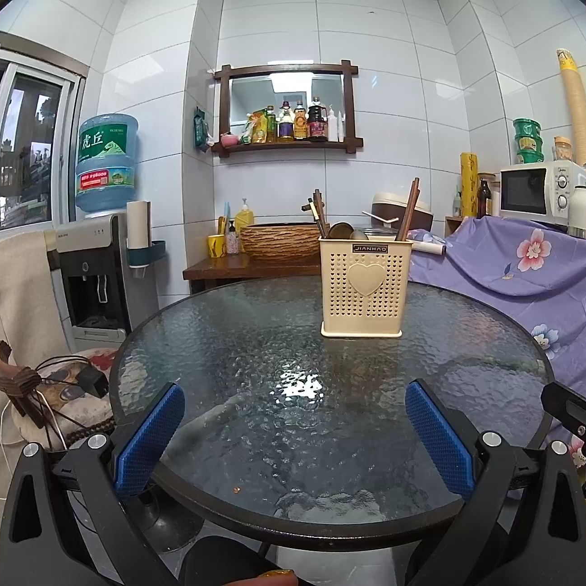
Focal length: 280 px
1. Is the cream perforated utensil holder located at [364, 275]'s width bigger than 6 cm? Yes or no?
yes
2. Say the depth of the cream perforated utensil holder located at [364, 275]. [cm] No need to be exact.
around 40 cm
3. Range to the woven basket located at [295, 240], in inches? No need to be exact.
around 40 in
